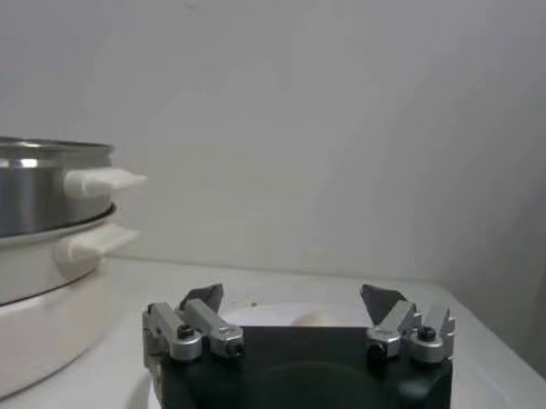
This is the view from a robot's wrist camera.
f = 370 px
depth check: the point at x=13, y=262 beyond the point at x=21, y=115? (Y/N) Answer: N.
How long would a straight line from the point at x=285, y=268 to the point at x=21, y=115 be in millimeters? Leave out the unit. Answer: 570
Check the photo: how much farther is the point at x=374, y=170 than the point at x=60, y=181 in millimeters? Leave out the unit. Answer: 314
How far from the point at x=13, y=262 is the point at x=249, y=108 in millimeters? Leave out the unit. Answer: 450
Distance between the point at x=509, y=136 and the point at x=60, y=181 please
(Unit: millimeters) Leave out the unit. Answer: 648
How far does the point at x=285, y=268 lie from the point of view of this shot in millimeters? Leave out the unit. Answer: 671
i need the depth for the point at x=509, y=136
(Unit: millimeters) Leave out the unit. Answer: 596
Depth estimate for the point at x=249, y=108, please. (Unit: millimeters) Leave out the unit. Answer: 650
